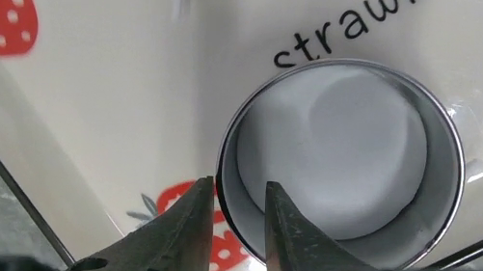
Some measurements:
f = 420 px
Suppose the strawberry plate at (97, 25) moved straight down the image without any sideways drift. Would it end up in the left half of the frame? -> yes
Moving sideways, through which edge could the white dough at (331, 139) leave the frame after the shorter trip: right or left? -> right
